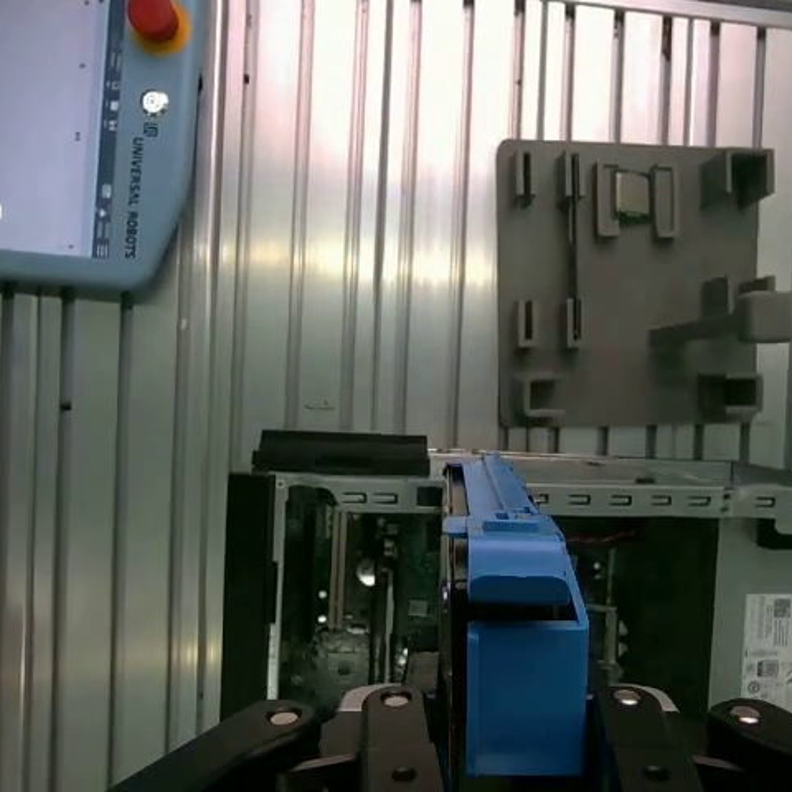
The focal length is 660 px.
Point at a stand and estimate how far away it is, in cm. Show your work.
Location: (626, 281)
Edges: (644, 146), (646, 425)
Size in pixels = √((646 − 644)² + (425 − 146)²) = 279 px
Physical size ≈ 21.7 cm
Distance from the camera = focal length × physical size ÷ size in pixels = 660 × 21.7 ÷ 279 = 51.3 cm
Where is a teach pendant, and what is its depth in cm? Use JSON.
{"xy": [32, 132], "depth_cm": 43.3}
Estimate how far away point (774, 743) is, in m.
0.102
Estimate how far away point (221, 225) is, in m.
0.481
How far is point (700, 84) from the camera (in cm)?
52.2
